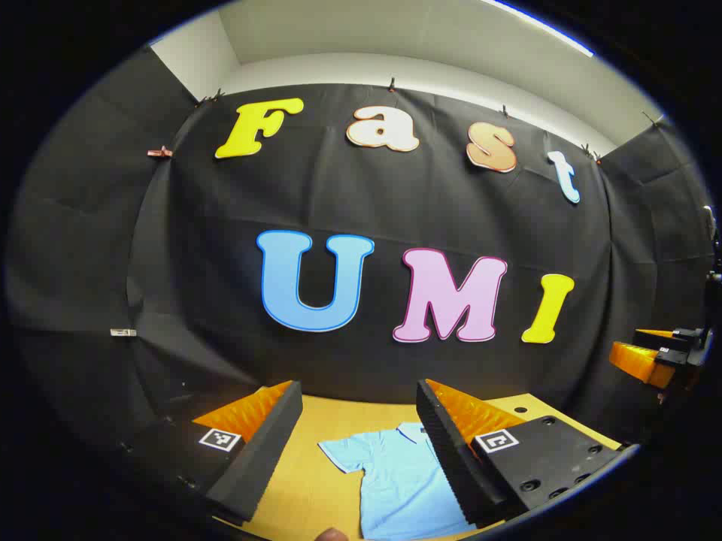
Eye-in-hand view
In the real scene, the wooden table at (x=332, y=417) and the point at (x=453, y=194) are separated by 34.4 inches, point to point.
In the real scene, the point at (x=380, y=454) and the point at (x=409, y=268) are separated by 23.1 inches, point to point.
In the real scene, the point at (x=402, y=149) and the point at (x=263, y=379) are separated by 39.0 inches, point to point.
